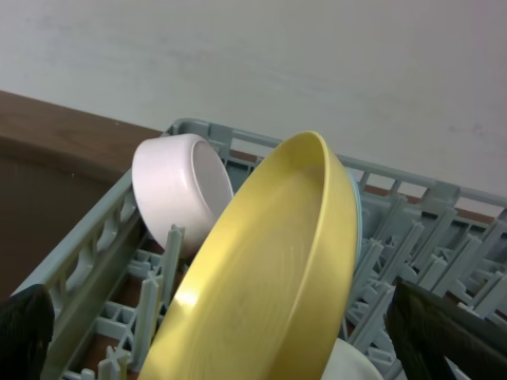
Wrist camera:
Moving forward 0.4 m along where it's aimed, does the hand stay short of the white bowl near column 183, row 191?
no
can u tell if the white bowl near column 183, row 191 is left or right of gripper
left
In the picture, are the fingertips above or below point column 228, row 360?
above
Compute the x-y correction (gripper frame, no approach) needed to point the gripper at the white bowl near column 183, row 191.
left: 0.026 m and down: 0.046 m
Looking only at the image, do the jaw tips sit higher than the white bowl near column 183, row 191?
no
